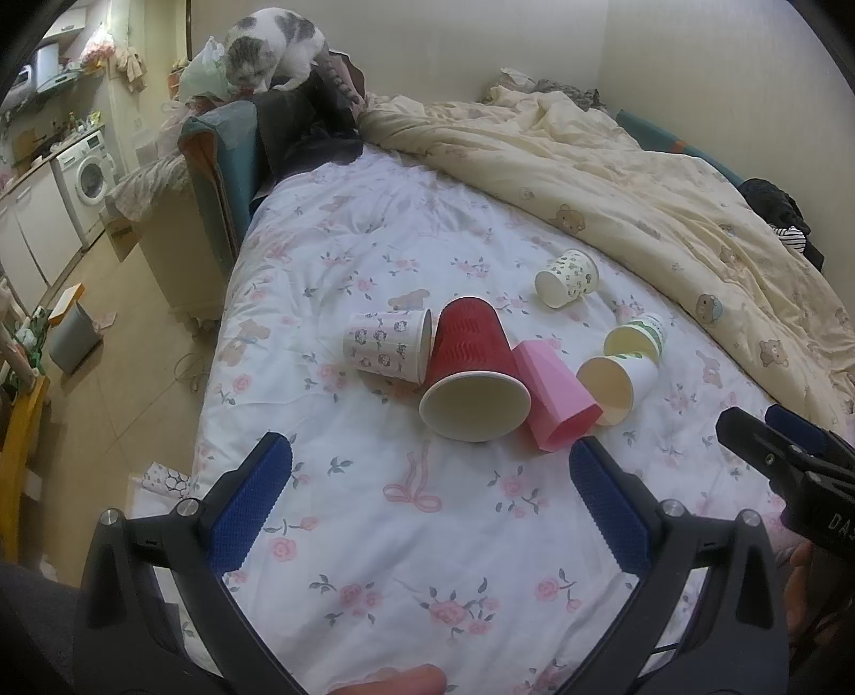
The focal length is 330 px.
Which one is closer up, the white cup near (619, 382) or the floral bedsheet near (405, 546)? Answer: The floral bedsheet.
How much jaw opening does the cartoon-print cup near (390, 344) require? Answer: 7.7 cm.
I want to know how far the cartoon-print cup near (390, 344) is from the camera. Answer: 27.8 cm.
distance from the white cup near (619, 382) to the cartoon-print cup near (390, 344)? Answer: 21.3 cm.
